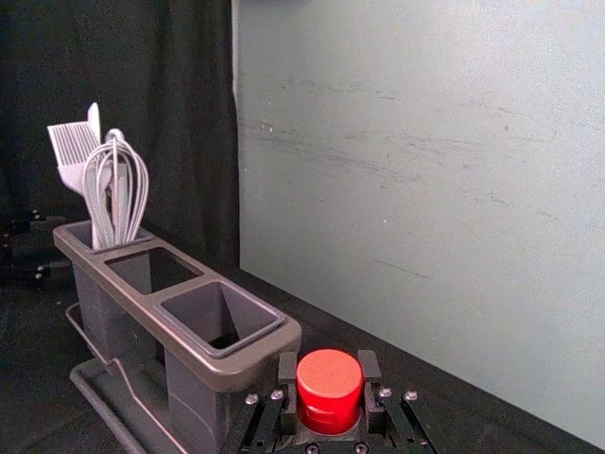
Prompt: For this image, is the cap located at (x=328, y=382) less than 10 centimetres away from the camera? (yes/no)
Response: No

